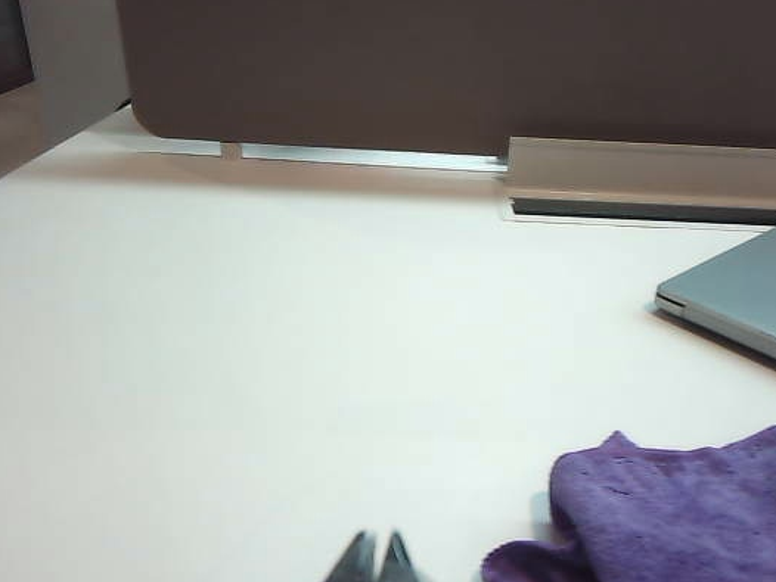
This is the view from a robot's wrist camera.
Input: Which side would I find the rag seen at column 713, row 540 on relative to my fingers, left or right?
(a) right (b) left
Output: (a)
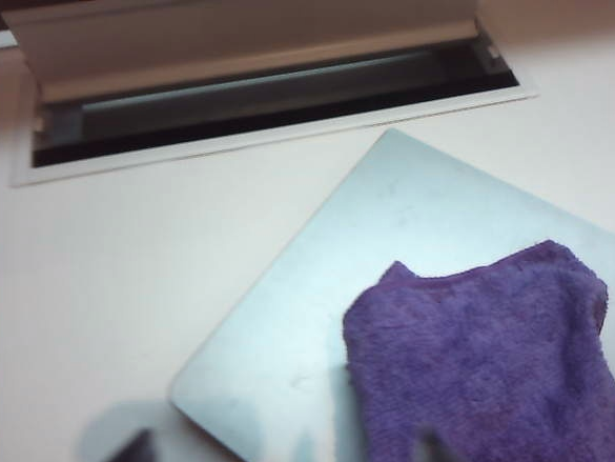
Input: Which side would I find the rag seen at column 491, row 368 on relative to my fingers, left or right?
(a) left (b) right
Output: (b)
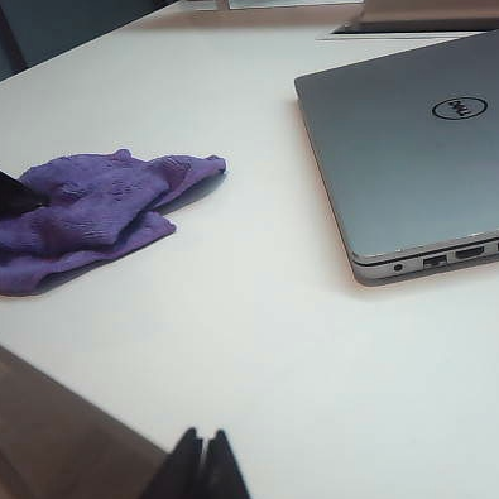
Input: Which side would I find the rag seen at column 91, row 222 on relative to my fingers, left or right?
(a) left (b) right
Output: (a)
